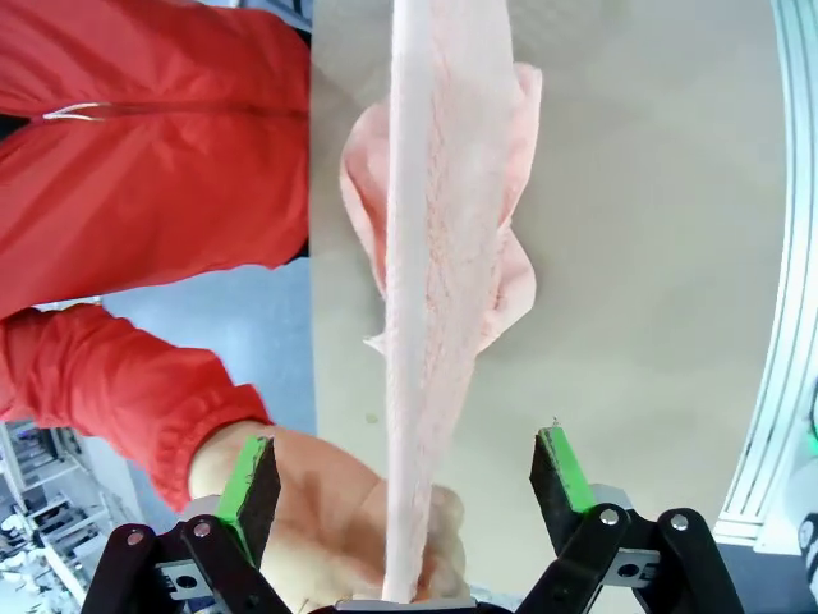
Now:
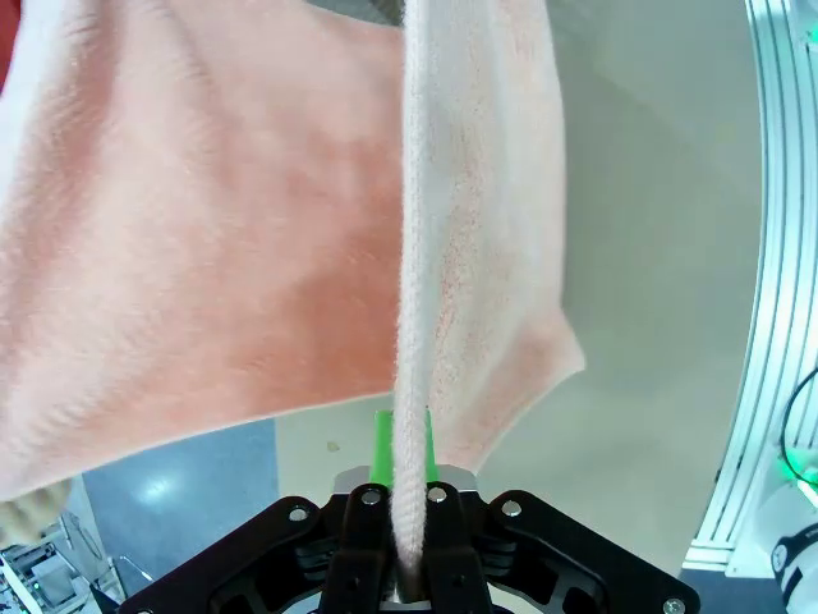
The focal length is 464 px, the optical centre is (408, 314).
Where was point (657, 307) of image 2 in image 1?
[686, 281]
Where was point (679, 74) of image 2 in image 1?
[702, 49]
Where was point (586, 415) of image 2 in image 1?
[617, 386]
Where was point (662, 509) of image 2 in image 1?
[691, 481]
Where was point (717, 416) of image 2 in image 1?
[745, 389]
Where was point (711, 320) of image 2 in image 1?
[738, 294]
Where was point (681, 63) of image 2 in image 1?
[705, 38]
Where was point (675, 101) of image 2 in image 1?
[699, 76]
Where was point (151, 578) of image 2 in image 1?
hidden
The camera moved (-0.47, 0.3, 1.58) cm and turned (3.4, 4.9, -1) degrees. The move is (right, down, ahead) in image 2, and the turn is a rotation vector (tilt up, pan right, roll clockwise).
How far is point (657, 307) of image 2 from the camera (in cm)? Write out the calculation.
Match in image 1: (686, 281)
Lens distortion: too large to triangulate
Estimated depth ≈ 44.0 cm
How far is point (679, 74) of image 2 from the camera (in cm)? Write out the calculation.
Match in image 1: (702, 49)
Lens distortion: too large to triangulate
Estimated depth ≈ 38.7 cm
